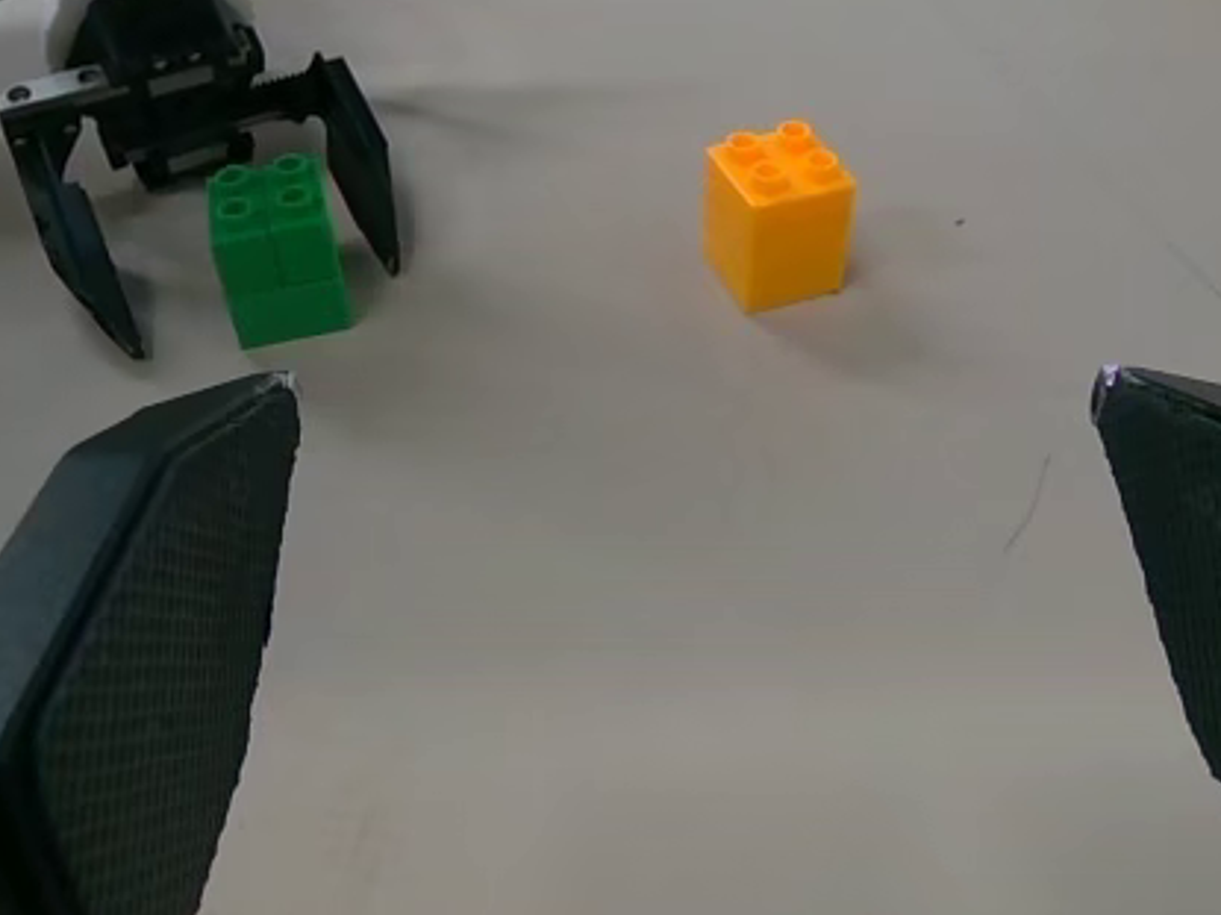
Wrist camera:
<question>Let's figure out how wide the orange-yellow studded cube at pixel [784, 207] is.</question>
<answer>0.042 metres</answer>
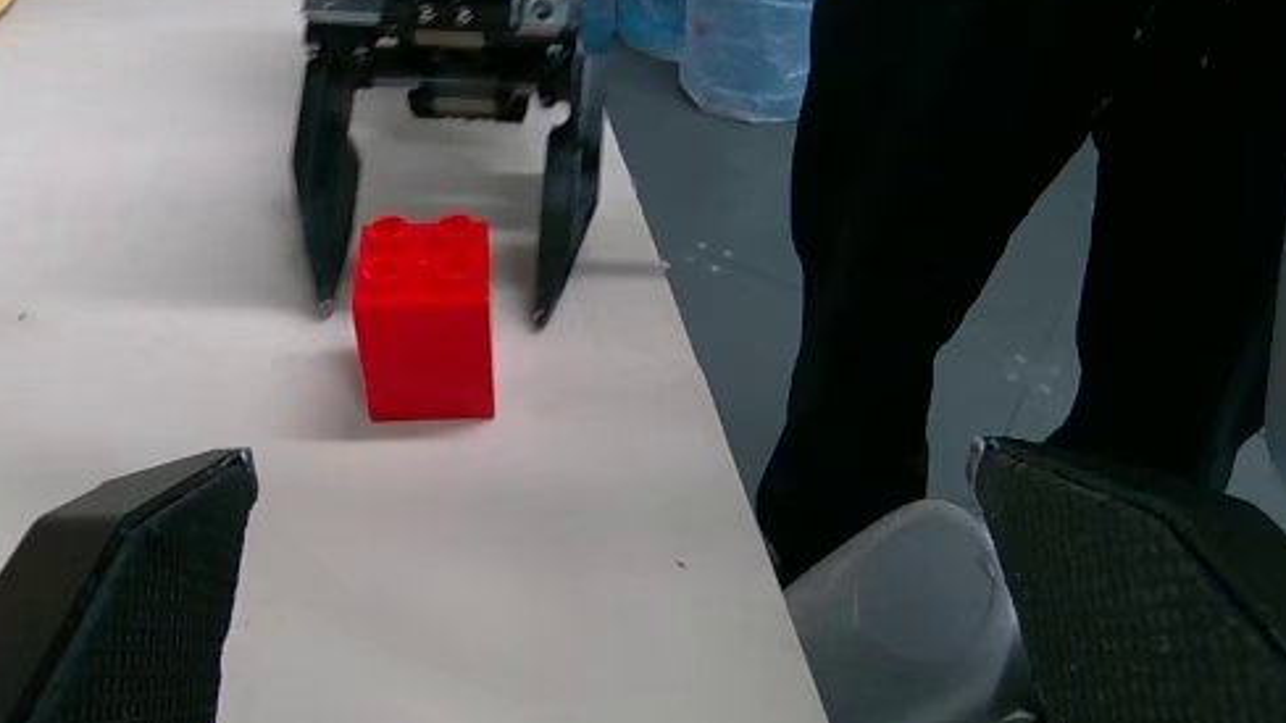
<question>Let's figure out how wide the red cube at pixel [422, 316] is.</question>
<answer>0.029 metres</answer>
